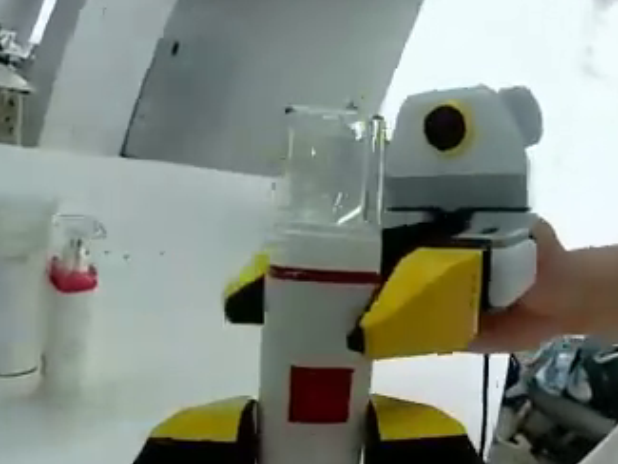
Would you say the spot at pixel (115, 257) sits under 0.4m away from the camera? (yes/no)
no

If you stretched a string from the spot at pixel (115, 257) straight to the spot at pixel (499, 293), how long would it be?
0.57m

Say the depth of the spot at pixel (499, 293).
0.13m

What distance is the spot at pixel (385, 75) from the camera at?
2.41m

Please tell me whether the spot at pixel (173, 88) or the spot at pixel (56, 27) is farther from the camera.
the spot at pixel (173, 88)

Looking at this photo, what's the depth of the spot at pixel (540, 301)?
0.18m

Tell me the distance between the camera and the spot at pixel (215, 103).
2.96m

